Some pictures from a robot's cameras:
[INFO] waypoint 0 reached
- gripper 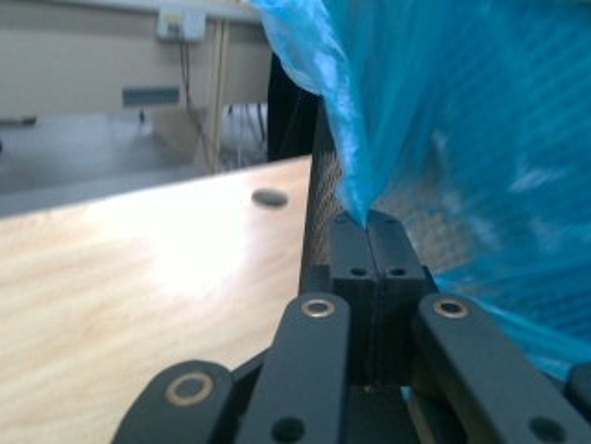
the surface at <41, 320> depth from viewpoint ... 31.4 centimeters
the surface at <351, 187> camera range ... 11.5 centimeters
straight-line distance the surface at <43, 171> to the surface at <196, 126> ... 60.5 centimeters
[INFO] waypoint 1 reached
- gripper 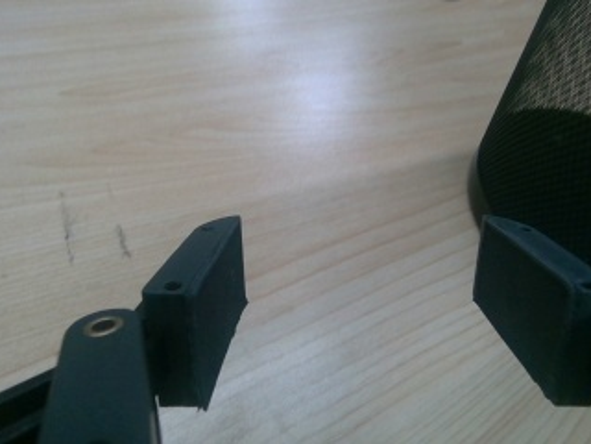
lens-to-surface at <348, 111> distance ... 26.7 centimeters
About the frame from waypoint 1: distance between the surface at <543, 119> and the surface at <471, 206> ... 6.6 centimeters
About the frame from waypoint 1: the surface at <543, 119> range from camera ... 17.6 centimeters
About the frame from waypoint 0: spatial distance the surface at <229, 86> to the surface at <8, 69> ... 71.3 centimeters
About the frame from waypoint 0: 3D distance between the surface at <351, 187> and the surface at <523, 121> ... 7.4 centimeters
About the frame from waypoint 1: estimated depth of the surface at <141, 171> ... 21.2 centimeters
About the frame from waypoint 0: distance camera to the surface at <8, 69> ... 118.6 centimeters
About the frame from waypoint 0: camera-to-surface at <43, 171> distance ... 160.5 centimeters
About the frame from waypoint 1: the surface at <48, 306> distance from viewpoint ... 16.3 centimeters
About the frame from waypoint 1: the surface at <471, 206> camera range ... 22.9 centimeters
